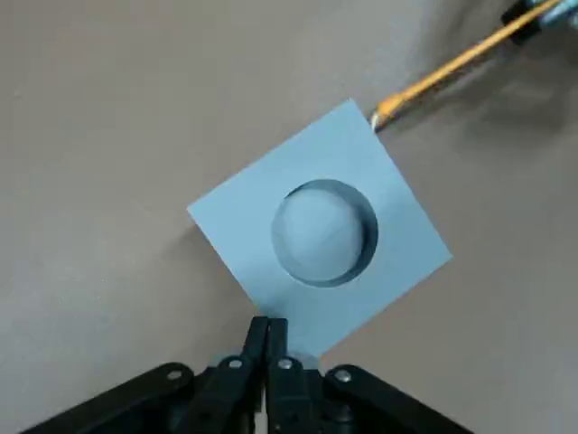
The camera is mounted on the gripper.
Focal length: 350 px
Operator: Pixel (144, 33) is how far from the camera in m? Digits only.
Robot: 0.226
Operator: Is the gap between the camera and pixel (83, 37) smaller than 0.11 m? Answer yes or no.
Robot: No.
Operator: Which sits in front relative to the camera, pixel (432, 21) or pixel (324, 389)?
Robot: pixel (324, 389)
Operator: Looking at this photo, what's the depth of pixel (432, 335) in m? Digits only.
Robot: 0.255
Operator: From where this photo was taken, how far away is pixel (72, 323) in m? Digits only.
Robot: 0.229
